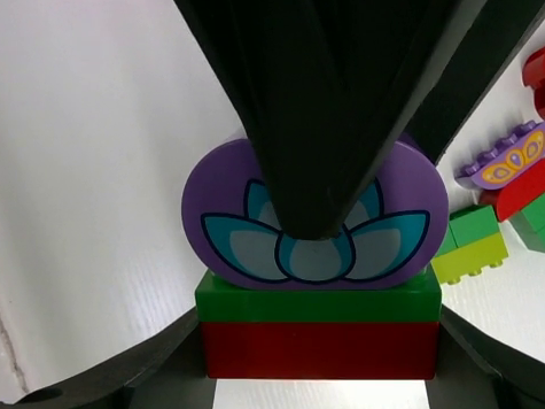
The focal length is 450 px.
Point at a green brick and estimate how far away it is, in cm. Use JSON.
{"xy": [415, 301], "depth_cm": 11.4}
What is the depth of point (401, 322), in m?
0.116
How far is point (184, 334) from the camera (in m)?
0.110
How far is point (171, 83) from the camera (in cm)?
31.3
